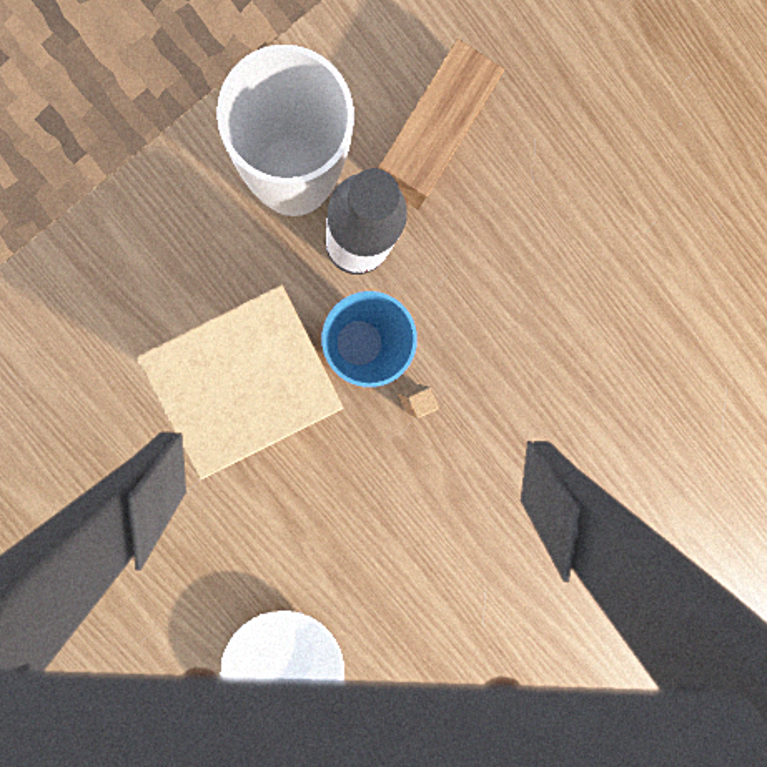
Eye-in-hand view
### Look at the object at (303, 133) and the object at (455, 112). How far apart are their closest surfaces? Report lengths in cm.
2.8

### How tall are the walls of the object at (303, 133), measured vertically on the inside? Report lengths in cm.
12.2

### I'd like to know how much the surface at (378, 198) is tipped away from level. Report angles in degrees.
0

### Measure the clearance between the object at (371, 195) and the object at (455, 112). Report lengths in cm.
2.3

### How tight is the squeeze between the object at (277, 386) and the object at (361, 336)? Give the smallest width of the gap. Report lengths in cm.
0.5

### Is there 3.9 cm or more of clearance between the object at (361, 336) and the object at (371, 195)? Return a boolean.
False

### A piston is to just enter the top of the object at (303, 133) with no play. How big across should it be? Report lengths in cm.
7.6

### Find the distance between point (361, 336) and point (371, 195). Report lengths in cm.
16.5

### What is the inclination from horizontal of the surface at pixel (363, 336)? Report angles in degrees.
0

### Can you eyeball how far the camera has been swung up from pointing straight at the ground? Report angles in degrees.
7

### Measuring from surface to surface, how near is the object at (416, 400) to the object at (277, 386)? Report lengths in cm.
5.5

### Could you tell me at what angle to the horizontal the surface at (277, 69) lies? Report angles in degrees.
89

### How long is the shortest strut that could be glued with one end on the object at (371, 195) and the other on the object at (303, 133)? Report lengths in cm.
0.7

